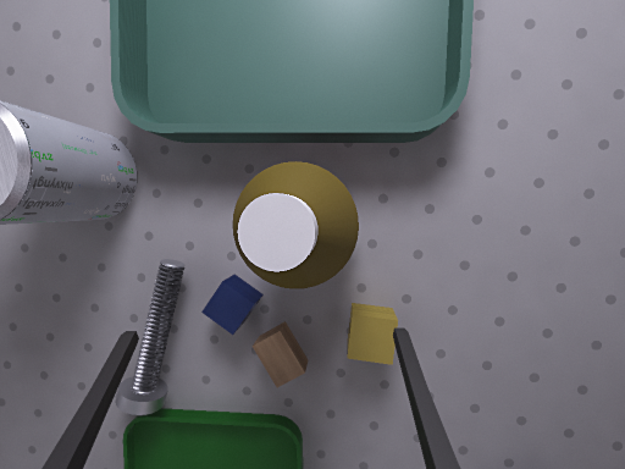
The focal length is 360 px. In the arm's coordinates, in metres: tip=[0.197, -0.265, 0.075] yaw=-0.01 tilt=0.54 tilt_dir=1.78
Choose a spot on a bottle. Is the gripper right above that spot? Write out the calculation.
Bottle: at (292, 225)
Where the gripper would land: (300, 282)
Error right in the image ≈ 0.003 m
Error up in the image ≈ 0.030 m
Image right, in the arm's axes = (cos(yaw), sin(yaw)) = (cos(-0.01), sin(-0.01)) = (1.000, -0.010)
Image up, in the arm's axes = (-sin(yaw), cos(yaw)) = (0.010, 1.000)
Move = error right · image right + error up · image up = 0.003 · (1.000, -0.010) + 0.030 · (0.010, 1.000) = (0.003, 0.030) m
Goal = tip + move = (0.197, -0.265) + (0.003, 0.030) = (0.200, -0.235) m
Distance to move = √(0.003² + 0.030²) = 0.030 m
Lined up (within 0.02 m)? 0.030 ≥ 0.02, so no
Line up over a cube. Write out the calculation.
Cube: at (371, 334)
Where the gripper would land: (300, 282)
Error right in the image ≈ 0.042 m
Error up in the image ≈ -0.055 m
Image right, in the arm's axes = (cos(yaw), sin(yaw)) = (cos(-0.01), sin(-0.01)) = (1.000, -0.010)
Image up, in the arm's axes = (-sin(yaw), cos(yaw)) = (0.010, 1.000)
Move = error right · image right + error up · image up = 0.042 · (1.000, -0.010) + (-0.055) · (0.010, 1.000) = (0.041, -0.055) m
Goal = tip + move = (0.197, -0.265) + (0.041, -0.055) = (0.238, -0.320) m
Distance to move = √(0.041² + (-0.055)²) = 0.069 m
Lined up before moving (within 0.02 m)? 0.069 ≥ 0.02, so no
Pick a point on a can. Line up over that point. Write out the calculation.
Can: at (60, 170)
Where the gripper would land: (300, 282)
Error right in the image ≈ -0.152 m
Error up in the image ≈ 0.060 m
Image right, in the arm's axes = (cos(yaw), sin(yaw)) = (cos(-0.01), sin(-0.01)) = (1.000, -0.010)
Image up, in the arm's axes = (-sin(yaw), cos(yaw)) = (0.010, 1.000)
Move = error right · image right + error up · image up = -0.152 · (1.000, -0.010) + 0.060 · (0.010, 1.000) = (-0.151, 0.062) m
Goal = tip + move = (0.197, -0.265) + (-0.151, 0.062) = (0.046, -0.203) m
Distance to move = √((-0.151)² + 0.062²) = 0.163 m
Lined up before moving (within 0.02 m)? 0.163 ≥ 0.02, so no
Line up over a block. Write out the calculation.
Block: at (281, 354)
Where the gripper would land: (300, 282)
Error right in the image ≈ -0.027 m
Error up in the image ≈ -0.077 m
Image right, in the arm's axes = (cos(yaw), sin(yaw)) = (cos(-0.01), sin(-0.01)) = (1.000, -0.010)
Image up, in the arm's axes = (-sin(yaw), cos(yaw)) = (0.010, 1.000)
Move = error right · image right + error up · image up = -0.027 · (1.000, -0.010) + (-0.077) · (0.010, 1.000) = (-0.028, -0.077) m
Goal = tip + move = (0.197, -0.265) + (-0.028, -0.077) = (0.169, -0.342) m
Distance to move = √((-0.028)² + (-0.077)²) = 0.082 m
Lined up before moving (within 0.02 m)? 0.082 ≥ 0.02, so no
